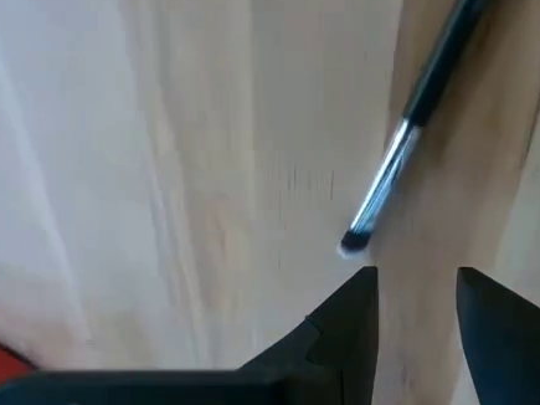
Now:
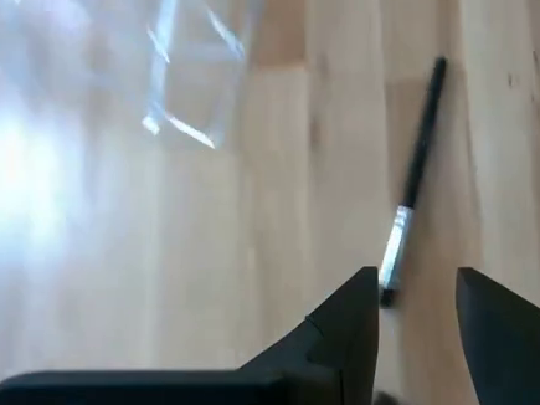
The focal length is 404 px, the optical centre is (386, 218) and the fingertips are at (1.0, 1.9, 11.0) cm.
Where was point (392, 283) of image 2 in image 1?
[370, 227]
